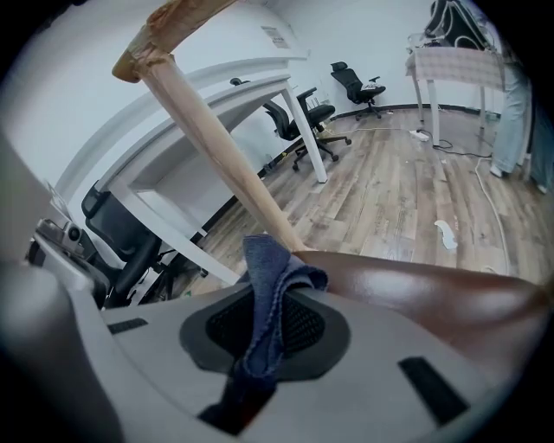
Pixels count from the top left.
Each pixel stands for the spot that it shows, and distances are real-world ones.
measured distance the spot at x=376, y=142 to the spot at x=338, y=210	101.6 centimeters
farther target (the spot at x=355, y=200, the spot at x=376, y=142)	the spot at x=376, y=142
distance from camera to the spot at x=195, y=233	132.9 centimeters
